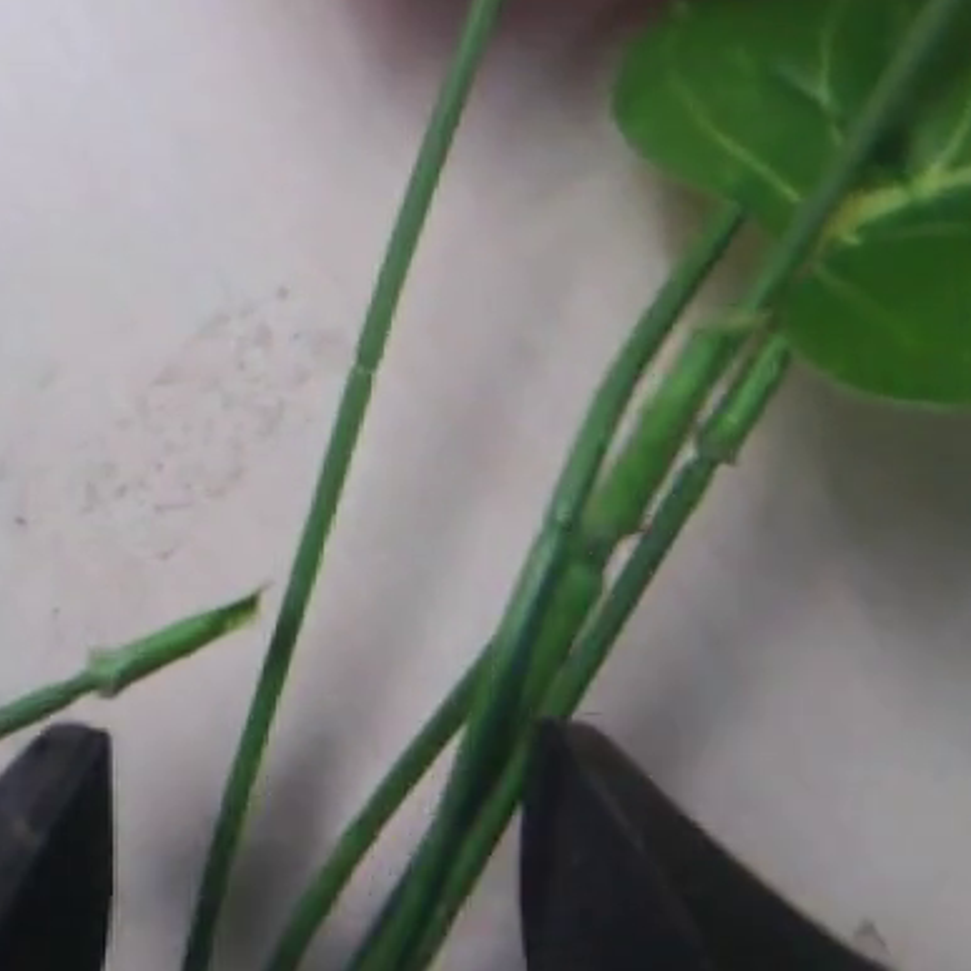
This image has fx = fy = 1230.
Before grasping, the arm should get the green leaf at (896, 184) into the image centre. Should the camera yaw left or right?
(A) left
(B) right
B

If this photo were printed on thin paper and viewed through the back against a light, would the green leaf at (896, 184) appear to the left or right of the stems at (535, 658)?
(A) right
(B) left
B

